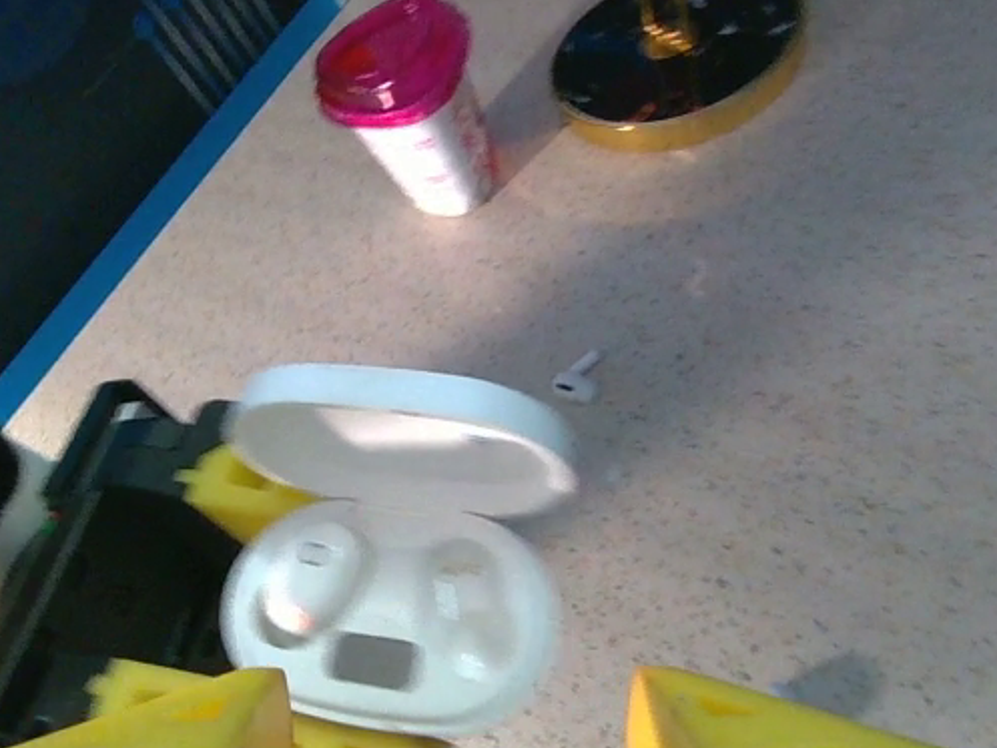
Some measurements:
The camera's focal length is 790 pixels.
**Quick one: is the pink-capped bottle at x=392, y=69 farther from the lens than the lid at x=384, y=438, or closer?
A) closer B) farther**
B

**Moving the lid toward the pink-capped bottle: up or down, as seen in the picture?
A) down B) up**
B

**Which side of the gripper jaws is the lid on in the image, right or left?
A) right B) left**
B

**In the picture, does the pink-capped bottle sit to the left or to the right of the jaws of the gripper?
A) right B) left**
B

